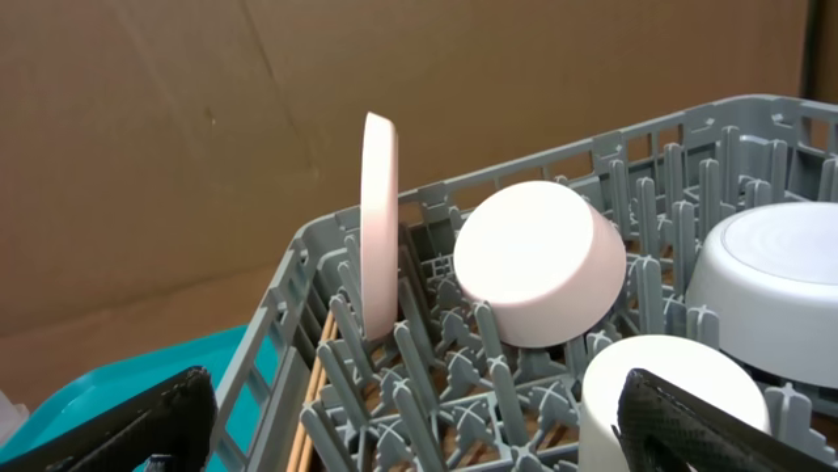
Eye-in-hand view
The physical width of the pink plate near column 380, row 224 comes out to 2.3cm.
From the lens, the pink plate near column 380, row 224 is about 26.7cm away.
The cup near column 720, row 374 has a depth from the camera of 14.9cm.
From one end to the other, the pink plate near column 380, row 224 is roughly 15.9cm.
